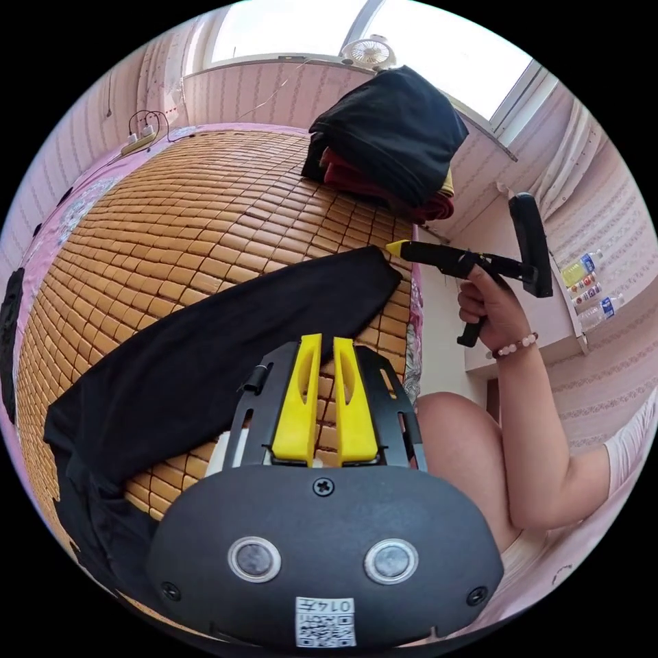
[request] Need depth of the spot at pixel x=447, y=474 from the camera. [inches] Don't use digits.
[reply] Eight inches.
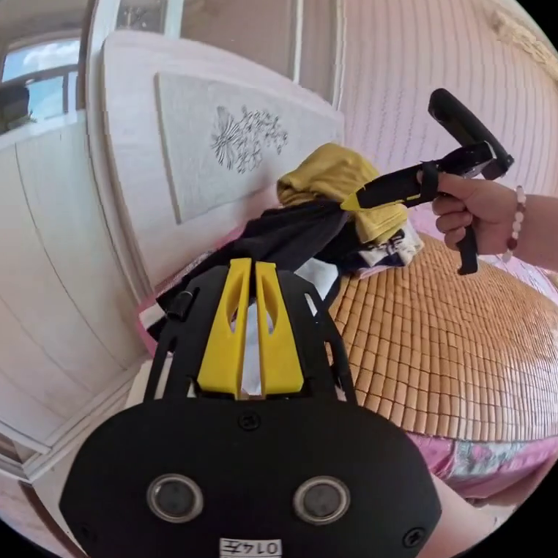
[request] Need depth of the spot at pixel x=141, y=182 from the camera. [inches] Don't use digits.
[reply] Fifteen inches.
